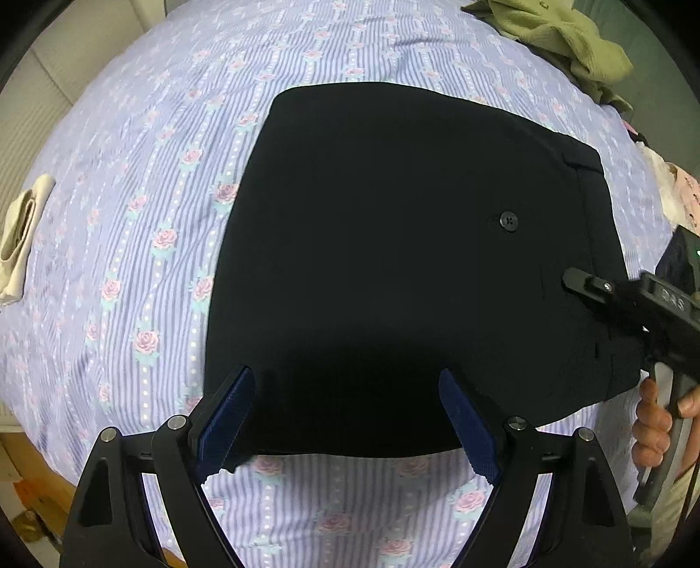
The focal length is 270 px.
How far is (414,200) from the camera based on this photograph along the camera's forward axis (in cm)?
17.6

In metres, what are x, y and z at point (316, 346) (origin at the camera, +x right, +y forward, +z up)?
(-0.019, 0.164, -0.031)

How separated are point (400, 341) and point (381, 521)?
0.131 meters

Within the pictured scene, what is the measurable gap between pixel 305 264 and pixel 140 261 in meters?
0.147

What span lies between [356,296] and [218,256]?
0.103 metres

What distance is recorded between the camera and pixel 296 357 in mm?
163

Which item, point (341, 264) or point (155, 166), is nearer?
point (341, 264)

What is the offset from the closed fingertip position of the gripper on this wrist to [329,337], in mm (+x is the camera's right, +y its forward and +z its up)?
(-11, 35, 10)

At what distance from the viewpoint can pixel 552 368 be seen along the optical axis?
0.499 ft

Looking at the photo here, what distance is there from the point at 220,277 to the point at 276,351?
0.066 metres

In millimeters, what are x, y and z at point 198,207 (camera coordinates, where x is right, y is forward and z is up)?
(-121, 187, 72)

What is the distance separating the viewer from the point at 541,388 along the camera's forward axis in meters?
0.149

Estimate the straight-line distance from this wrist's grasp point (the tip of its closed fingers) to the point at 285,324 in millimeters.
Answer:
56

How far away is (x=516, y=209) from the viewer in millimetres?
171

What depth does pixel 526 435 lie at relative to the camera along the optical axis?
66mm

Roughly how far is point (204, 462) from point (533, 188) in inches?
10.76

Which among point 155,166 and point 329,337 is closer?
point 329,337

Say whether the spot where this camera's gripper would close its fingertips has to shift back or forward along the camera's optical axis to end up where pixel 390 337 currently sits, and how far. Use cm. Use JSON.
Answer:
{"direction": "forward", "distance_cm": 3.4}

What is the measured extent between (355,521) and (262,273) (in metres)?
0.184

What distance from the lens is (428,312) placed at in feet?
0.545

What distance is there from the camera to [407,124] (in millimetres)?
189

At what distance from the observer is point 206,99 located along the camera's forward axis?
0.718 ft

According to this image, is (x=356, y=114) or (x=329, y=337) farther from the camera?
(x=356, y=114)

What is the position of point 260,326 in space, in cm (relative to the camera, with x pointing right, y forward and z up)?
(-5.6, 16.8, -2.0)

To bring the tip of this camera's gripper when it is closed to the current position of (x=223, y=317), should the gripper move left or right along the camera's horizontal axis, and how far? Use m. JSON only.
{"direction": "left", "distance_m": 0.084}
